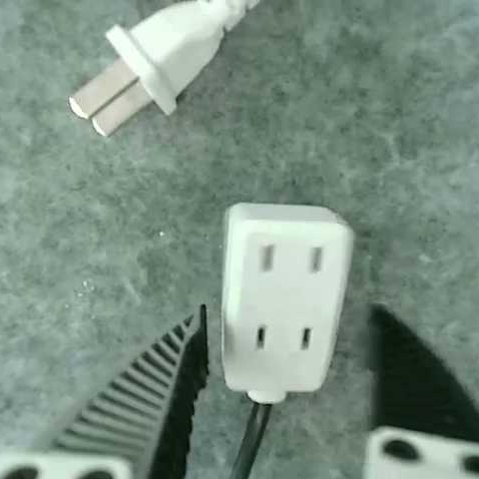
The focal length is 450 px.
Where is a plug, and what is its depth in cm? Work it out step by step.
Location: (287, 251)
Edge pixels: (222, 301), (342, 306)
Apparent size = sqrt((342 - 222)**2 + (306 - 301)**2) = 120 px
Actual size ~ 3.0 cm
Distance from the camera = focal length * actual size / apparent size = 450 * 3.0 / 120 = 11.2 cm
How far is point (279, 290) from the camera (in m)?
0.111
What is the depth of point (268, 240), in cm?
10.7
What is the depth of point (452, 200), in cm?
12.1
